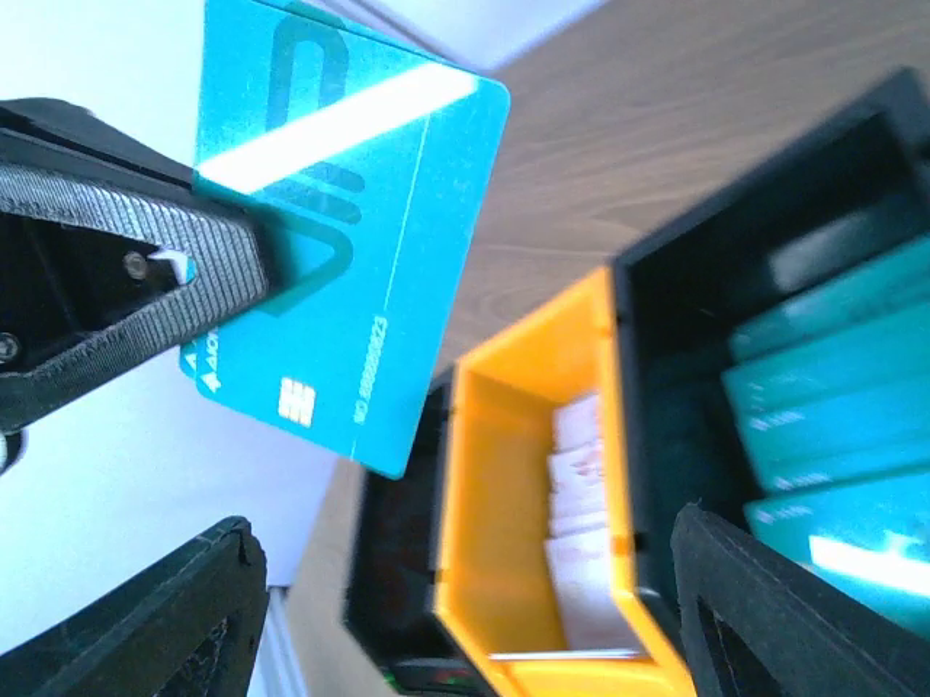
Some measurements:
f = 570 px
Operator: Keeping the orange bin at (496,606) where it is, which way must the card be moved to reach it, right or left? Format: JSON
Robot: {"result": "right"}
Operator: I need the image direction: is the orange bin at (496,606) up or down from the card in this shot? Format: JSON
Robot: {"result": "down"}
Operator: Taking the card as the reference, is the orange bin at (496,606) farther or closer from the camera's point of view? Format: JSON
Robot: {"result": "farther"}
